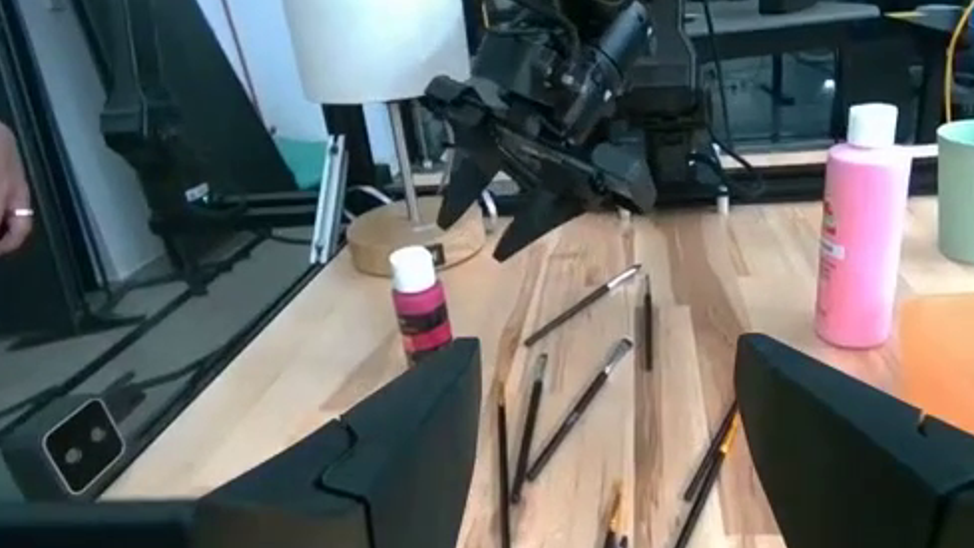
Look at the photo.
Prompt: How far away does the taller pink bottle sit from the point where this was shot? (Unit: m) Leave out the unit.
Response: 0.412

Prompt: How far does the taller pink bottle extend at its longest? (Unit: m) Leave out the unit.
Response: 0.166

